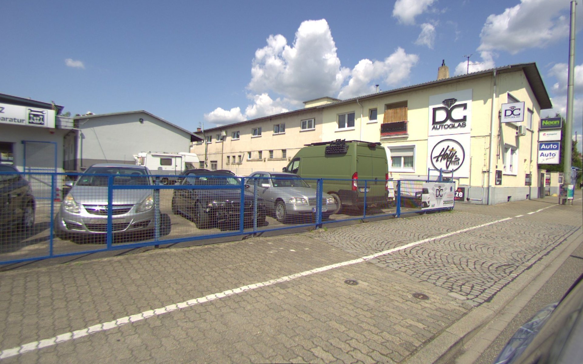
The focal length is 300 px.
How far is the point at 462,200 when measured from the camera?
1793cm

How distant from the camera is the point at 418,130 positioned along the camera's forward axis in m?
20.1

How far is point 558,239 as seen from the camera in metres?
7.56

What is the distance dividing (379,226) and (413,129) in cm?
1404

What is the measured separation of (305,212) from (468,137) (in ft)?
46.7

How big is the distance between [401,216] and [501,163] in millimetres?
10712

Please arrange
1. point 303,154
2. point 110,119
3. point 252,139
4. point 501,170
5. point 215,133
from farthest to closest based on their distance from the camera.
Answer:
1. point 215,133
2. point 252,139
3. point 110,119
4. point 501,170
5. point 303,154

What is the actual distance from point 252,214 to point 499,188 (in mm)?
15679

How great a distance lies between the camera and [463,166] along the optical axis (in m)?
17.9

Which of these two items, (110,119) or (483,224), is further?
(110,119)

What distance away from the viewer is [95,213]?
5.21 m

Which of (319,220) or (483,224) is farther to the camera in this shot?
(483,224)

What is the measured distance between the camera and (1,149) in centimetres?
1633

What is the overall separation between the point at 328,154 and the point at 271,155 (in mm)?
21741

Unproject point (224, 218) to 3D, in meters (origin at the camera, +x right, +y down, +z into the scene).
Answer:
(-1.49, 0.91, 7.09)

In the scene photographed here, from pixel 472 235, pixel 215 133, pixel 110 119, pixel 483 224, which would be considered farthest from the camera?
pixel 215 133

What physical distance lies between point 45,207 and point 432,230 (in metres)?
8.21

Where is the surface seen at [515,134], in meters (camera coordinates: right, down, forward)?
(14.08, -2.59, 18.63)

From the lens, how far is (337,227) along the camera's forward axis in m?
8.06

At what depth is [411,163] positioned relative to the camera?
20931mm

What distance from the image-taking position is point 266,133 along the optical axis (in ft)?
108

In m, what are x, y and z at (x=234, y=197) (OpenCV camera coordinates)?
(-1.09, 0.37, 6.15)

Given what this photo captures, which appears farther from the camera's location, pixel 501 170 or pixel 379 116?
pixel 379 116
